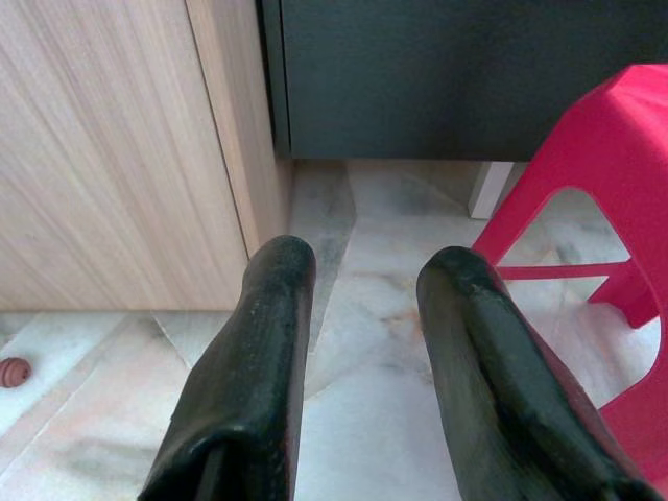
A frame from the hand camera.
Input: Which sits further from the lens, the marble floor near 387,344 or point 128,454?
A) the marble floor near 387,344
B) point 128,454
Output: A)
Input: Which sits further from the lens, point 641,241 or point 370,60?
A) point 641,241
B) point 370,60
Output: B)
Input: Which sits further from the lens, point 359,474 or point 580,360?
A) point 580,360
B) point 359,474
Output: A)
